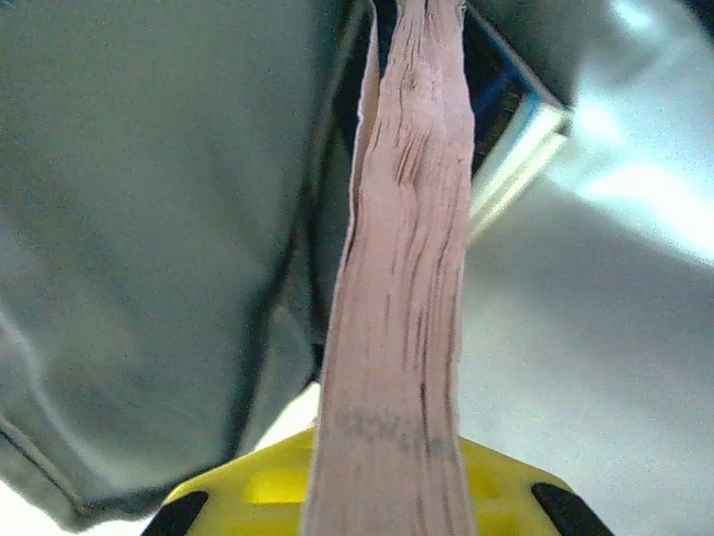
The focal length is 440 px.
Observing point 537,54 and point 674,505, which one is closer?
point 674,505

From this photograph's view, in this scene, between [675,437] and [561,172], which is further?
[561,172]

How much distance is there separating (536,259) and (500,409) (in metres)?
0.09

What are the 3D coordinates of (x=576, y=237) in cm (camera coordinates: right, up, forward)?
(10.3, 1.5, 20.5)

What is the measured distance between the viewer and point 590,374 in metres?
0.20

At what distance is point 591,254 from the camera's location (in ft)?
0.65

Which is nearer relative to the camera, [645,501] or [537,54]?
[645,501]

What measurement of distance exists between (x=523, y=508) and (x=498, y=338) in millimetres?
192

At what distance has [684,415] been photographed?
0.17m

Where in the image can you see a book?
(402,247)

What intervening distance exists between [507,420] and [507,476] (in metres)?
0.19

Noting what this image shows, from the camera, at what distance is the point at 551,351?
0.21 m

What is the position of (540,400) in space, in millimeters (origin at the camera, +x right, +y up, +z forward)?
(92, -67, 219)

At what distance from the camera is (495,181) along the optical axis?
0.21 m

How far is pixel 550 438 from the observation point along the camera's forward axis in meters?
0.21

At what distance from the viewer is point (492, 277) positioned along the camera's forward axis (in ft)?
0.80

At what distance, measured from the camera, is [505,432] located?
237 mm

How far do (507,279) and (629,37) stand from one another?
12.1 centimetres
